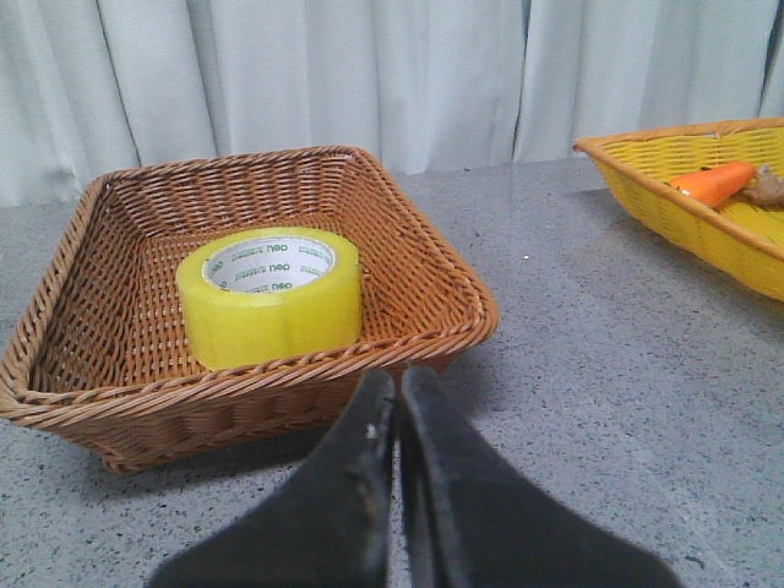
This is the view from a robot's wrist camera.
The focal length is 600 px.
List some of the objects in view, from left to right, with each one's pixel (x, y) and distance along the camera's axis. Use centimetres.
- white curtain: [90, 88]; 59.2 cm
- brown wicker basket: [98, 359]; 35.1 cm
- yellow tape roll: [257, 295]; 33.1 cm
- orange carrot: [713, 186]; 53.6 cm
- yellow basket: [740, 238]; 39.5 cm

